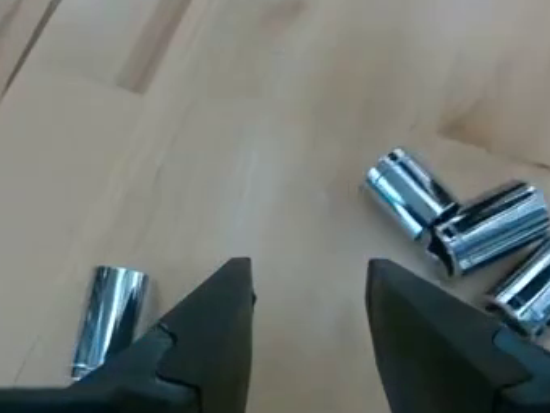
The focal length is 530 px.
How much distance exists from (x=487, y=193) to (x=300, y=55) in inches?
2.76

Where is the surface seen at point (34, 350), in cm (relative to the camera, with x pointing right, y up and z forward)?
(-6.3, -3.8, 13.6)

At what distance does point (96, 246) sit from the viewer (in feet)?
0.475

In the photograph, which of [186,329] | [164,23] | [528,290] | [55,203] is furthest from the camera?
[164,23]

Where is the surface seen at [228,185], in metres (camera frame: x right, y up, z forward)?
(-0.013, 0.006, 0.149)

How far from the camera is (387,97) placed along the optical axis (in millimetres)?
157

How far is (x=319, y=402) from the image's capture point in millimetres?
130

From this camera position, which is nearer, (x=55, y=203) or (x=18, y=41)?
(x=55, y=203)

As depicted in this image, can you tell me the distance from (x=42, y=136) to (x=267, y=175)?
0.230 ft

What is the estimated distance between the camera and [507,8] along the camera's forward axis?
0.166 metres

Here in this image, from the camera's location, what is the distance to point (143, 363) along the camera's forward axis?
0.210 ft

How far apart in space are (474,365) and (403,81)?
0.111m

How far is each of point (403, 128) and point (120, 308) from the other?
9.3 centimetres

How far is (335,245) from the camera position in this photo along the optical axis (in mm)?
143

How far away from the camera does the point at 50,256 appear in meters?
0.144

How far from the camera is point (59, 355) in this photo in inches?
5.33

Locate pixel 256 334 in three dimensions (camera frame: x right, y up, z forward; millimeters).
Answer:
(-5, -33, 136)

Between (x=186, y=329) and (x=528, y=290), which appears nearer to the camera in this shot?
(x=186, y=329)

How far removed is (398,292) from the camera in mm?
88

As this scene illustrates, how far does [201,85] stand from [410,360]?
109mm

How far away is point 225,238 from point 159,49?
0.068 metres

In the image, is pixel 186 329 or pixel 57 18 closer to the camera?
pixel 186 329

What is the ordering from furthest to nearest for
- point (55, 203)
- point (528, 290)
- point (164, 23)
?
point (164, 23)
point (55, 203)
point (528, 290)
